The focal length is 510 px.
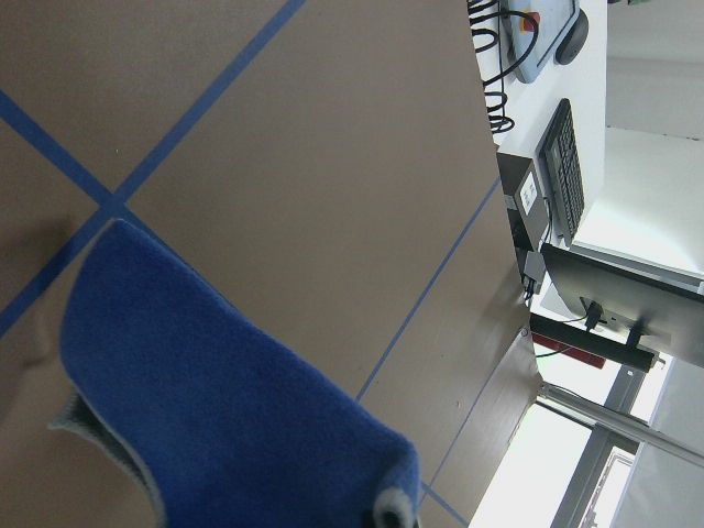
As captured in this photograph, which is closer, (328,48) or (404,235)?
(328,48)

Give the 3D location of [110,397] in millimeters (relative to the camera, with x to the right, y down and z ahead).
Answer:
(-124, 67, 262)

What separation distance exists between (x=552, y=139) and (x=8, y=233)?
106.1cm

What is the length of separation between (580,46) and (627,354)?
63.5 centimetres

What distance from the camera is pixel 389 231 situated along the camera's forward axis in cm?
56.0

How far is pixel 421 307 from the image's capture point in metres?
0.678

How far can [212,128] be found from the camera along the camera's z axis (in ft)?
1.145

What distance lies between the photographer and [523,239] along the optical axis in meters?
1.046

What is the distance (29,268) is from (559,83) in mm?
1075

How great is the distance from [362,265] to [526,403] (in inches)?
36.88

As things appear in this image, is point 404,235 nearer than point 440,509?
Yes

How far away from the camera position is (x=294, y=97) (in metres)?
0.396

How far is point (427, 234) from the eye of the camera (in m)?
0.629

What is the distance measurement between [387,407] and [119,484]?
383 mm

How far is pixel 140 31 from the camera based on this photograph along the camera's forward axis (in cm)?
29.3

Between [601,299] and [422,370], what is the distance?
1.492ft

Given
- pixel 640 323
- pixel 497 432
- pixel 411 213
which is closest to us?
pixel 411 213

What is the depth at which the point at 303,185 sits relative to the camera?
434 mm

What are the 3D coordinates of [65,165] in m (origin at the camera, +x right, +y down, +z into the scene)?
(-0.160, -0.057, 0.284)

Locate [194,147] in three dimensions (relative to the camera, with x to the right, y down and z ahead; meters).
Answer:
(-0.106, -0.080, 0.343)

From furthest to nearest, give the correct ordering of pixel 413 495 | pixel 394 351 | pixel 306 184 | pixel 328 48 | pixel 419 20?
pixel 394 351
pixel 419 20
pixel 306 184
pixel 328 48
pixel 413 495

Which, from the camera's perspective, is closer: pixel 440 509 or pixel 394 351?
pixel 394 351

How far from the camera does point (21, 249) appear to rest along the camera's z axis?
0.916ft
